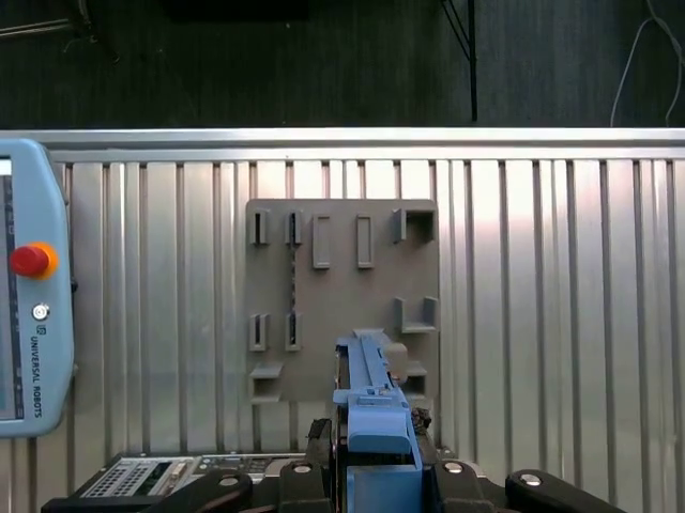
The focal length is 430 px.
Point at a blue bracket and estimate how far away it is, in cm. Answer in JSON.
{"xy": [379, 412], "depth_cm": 13.7}
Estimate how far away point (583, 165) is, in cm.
48.0
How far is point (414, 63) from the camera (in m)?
1.293
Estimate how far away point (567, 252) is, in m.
0.476
